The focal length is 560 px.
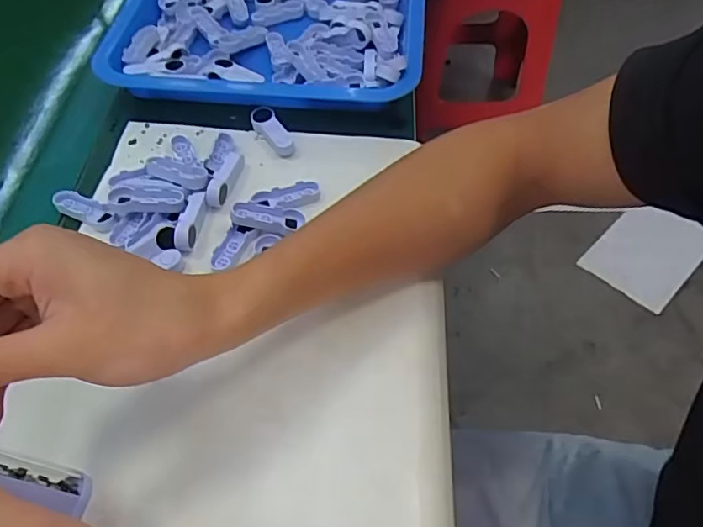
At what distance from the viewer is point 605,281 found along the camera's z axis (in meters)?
1.21

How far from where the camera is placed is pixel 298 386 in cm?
31.3

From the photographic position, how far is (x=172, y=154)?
1.400 feet

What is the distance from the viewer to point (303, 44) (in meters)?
0.49

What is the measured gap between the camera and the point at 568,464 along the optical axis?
464 millimetres

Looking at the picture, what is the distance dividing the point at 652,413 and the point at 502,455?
2.321ft

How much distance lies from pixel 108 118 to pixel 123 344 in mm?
283

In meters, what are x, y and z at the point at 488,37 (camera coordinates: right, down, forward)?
(0.381, -0.628, 1.602)

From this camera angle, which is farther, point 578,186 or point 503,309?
point 503,309

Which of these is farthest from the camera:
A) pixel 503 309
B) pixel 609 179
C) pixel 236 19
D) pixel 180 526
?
pixel 503 309

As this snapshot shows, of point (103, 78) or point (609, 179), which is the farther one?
point (103, 78)

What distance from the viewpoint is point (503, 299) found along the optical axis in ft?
3.88

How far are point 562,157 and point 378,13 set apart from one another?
257mm

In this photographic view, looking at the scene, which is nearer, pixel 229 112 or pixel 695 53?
pixel 695 53

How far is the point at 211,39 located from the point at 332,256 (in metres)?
0.32

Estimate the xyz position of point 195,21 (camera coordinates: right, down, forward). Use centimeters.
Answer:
(-14.2, -22.0, 51.3)

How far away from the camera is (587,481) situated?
441 mm

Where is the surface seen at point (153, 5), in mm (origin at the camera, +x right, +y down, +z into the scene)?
(-181, -236, 514)

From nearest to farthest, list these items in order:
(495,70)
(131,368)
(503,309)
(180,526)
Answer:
(131,368) → (180,526) → (503,309) → (495,70)

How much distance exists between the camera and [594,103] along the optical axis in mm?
323

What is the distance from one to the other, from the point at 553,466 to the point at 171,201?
37.0 cm

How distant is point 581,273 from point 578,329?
12.1 cm

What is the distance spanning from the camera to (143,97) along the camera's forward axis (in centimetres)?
44.8
